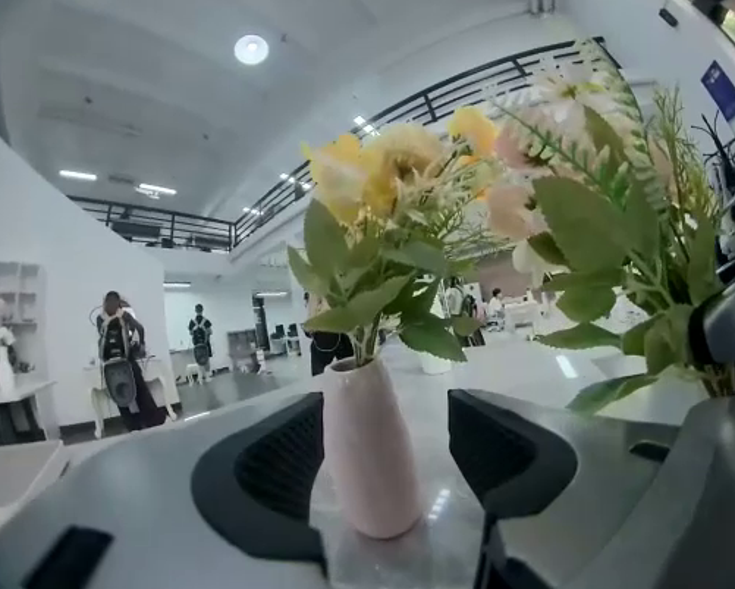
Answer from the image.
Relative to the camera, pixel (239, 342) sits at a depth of 17.3 ft.
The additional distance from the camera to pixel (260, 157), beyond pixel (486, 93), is 9.8 ft.
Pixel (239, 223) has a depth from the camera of 16.0 ft.
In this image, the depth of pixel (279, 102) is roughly 11.8 ft.
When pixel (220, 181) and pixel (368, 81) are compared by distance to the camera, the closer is pixel (368, 81).
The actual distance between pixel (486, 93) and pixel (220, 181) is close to 21.5 ft.
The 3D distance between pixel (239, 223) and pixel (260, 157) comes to 5.8 ft.
